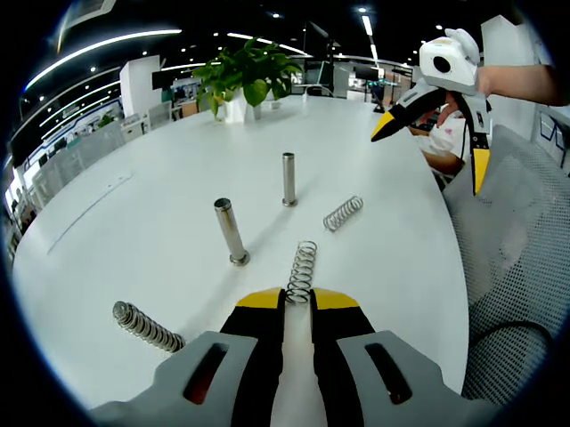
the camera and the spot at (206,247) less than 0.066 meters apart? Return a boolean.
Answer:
false
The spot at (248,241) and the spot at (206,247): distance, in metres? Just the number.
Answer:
0.040
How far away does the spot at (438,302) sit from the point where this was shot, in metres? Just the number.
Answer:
0.103
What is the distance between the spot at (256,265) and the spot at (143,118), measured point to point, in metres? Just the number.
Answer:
3.138
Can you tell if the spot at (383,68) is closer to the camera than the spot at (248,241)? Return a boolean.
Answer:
false
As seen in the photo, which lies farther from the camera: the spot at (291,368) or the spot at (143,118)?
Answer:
spot at (143,118)
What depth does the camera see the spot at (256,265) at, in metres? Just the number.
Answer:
0.145
